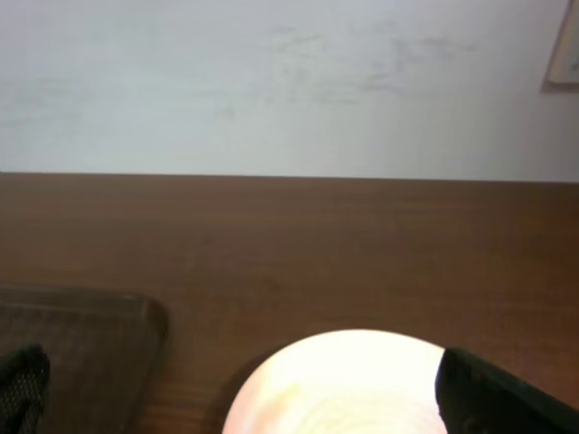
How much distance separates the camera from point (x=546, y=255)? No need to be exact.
Approximately 46 centimetres
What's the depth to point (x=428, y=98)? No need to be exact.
Approximately 56 centimetres
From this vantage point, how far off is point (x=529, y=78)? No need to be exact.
Approximately 55 centimetres
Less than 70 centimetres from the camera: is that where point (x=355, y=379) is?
Yes
